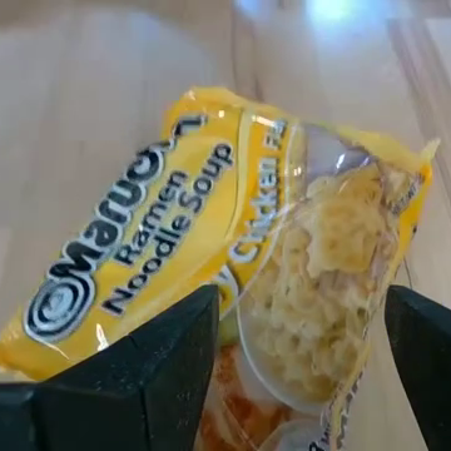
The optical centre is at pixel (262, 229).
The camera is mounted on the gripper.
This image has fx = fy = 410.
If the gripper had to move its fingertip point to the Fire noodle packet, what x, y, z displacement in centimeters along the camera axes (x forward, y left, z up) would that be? (2.8, 1.0, 2.7)
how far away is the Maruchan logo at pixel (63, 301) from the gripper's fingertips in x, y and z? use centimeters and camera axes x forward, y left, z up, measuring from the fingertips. (1.2, 7.0, -0.3)
